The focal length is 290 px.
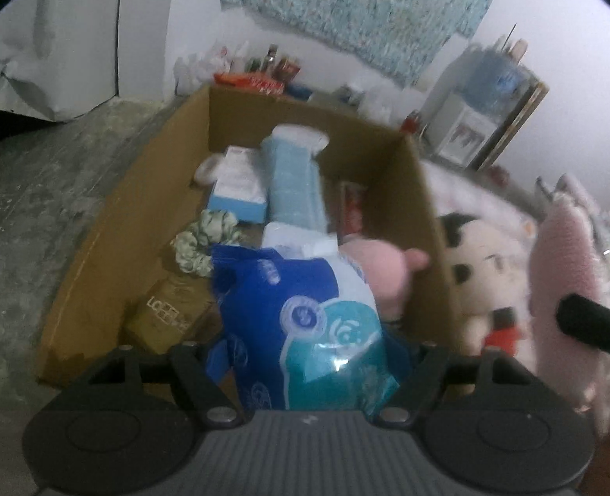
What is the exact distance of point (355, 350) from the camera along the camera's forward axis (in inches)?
4.07

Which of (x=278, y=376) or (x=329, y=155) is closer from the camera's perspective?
(x=278, y=376)

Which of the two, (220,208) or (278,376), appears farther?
(220,208)

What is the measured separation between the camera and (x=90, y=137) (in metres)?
0.892

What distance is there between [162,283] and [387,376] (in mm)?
224

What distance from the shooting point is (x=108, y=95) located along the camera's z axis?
1.035 m

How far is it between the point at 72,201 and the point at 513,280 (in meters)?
1.108

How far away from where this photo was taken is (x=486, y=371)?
68 millimetres

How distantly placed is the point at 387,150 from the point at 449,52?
1.494 meters

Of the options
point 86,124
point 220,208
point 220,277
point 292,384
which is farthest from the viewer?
point 86,124

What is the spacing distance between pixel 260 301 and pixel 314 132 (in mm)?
333

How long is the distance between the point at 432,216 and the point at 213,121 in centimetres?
31.4

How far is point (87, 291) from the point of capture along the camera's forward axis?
0.164 meters

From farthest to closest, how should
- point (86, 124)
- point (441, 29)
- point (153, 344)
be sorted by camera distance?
point (441, 29) → point (86, 124) → point (153, 344)

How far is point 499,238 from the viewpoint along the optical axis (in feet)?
0.955

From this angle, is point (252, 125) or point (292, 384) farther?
point (252, 125)

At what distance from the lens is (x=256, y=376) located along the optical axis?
10.3 centimetres

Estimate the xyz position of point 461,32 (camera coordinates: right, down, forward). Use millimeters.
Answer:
(873, -1225, 1131)

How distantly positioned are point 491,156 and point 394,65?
83.4 cm

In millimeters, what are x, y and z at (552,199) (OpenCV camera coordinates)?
(651, -136, 557)

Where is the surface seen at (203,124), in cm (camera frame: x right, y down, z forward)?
(-13.7, -16.7, 35.4)

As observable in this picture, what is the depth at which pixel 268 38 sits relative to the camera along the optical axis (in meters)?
1.351

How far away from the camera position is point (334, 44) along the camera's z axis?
1.350 metres
